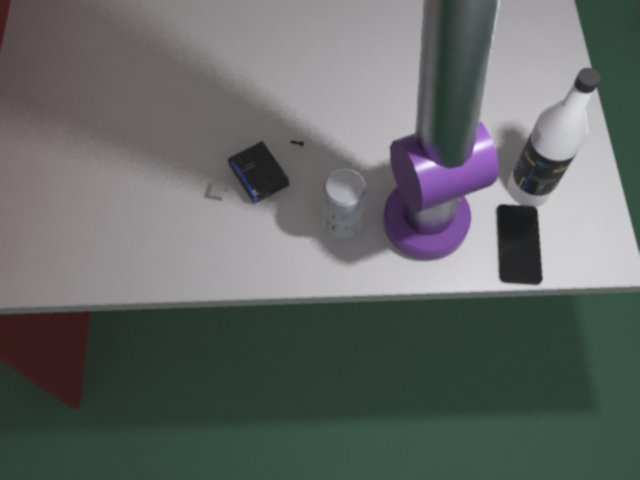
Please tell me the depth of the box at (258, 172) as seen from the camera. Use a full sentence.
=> Along the camera's viewing axis, the box at (258, 172) is 119.9 cm out.
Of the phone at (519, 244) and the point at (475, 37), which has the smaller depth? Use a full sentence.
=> When the phone at (519, 244) and the point at (475, 37) are compared by distance to the camera, the closer is the point at (475, 37).
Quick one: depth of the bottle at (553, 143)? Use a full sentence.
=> The photo places the bottle at (553, 143) at a depth of 103.2 cm.
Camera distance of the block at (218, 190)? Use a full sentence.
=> The block at (218, 190) appears at a camera distance of 119.8 cm.
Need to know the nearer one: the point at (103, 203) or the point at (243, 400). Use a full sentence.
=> Between the point at (243, 400) and the point at (103, 203), the nearer to the camera turns out to be the point at (103, 203).
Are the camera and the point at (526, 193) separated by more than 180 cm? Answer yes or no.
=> No.
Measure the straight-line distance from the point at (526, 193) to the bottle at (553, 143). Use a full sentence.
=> The 3D distance between the point at (526, 193) and the bottle at (553, 143) comes to 14.9 cm.
